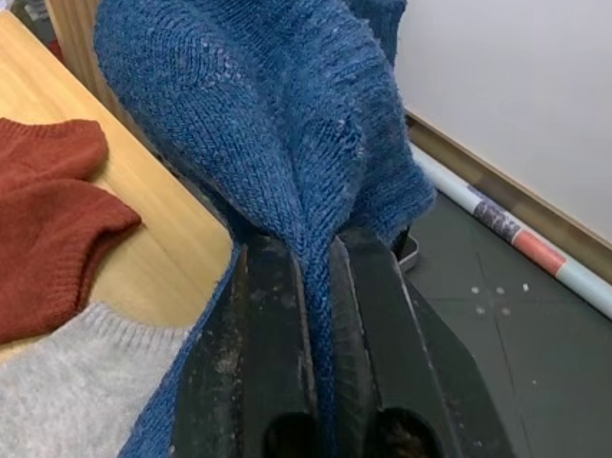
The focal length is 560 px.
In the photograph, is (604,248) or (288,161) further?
(604,248)

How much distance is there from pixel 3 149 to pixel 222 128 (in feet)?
1.011

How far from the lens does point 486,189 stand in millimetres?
1166

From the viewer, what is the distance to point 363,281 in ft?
0.256

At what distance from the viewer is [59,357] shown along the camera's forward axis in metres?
0.247

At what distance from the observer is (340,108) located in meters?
0.100

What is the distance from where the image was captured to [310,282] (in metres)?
0.088

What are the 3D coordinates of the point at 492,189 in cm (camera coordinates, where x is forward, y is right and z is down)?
(115.5, 37.2, -8.2)

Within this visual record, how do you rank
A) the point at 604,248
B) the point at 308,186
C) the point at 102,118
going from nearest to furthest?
the point at 308,186, the point at 102,118, the point at 604,248

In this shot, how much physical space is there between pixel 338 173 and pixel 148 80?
0.134ft

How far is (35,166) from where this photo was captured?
0.337 m

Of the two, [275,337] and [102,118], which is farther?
[102,118]

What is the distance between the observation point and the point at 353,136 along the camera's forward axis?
3.87 inches

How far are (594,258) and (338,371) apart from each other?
1.096 meters

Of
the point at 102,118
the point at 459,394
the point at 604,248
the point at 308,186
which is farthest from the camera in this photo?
the point at 604,248

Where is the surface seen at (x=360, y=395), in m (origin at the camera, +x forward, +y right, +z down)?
(0.066, 0.006, 0.019)

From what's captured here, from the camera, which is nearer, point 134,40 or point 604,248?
point 134,40

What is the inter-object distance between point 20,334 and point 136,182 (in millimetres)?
111

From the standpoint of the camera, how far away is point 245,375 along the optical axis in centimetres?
6.4

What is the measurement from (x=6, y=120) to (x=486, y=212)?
98.4 centimetres

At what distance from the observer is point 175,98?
0.102 metres

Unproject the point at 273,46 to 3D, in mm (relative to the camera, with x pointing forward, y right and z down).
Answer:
(112, -7, -38)

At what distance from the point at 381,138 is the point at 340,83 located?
0.015 metres
